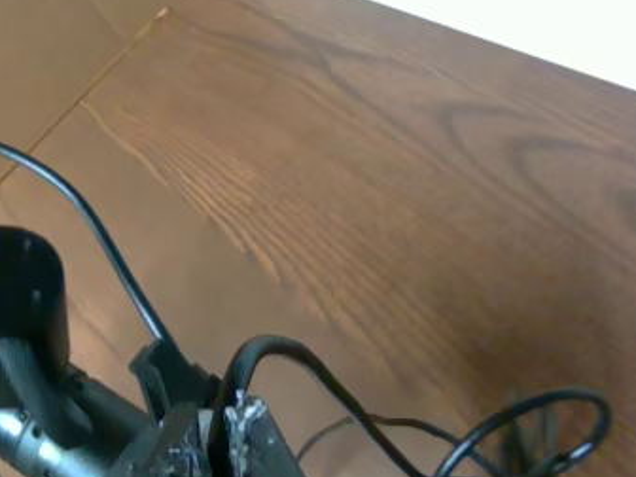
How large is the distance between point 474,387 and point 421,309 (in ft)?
0.274

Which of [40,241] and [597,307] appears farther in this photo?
[597,307]

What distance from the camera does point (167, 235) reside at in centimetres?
74.2

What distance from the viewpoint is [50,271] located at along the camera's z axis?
0.246 meters

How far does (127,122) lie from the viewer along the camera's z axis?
2.861 feet

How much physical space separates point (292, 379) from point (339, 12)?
48.9 centimetres

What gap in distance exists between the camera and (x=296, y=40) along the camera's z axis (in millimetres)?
825

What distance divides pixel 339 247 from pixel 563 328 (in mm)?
216

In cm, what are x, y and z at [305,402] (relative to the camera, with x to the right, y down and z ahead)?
(-1.4, 15.4, 58.5)

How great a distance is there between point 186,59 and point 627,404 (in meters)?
0.693

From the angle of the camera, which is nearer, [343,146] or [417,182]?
[417,182]

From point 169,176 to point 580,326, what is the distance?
495 millimetres

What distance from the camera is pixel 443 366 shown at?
561 millimetres

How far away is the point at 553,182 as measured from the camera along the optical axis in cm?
61.1

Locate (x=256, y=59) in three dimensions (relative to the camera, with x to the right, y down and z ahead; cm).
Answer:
(-8.6, -24.5, 83.7)

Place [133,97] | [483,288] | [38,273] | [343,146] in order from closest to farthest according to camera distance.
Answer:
[38,273] < [483,288] < [343,146] < [133,97]

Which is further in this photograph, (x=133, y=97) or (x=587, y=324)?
(x=133, y=97)

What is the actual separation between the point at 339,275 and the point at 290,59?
32.9 centimetres

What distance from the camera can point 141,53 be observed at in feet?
3.081

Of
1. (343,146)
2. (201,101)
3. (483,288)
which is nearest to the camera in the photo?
(483,288)

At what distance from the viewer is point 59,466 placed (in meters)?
0.266

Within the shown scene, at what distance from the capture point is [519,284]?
574mm

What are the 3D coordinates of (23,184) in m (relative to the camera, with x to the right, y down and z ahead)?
(-0.458, -0.085, 0.896)
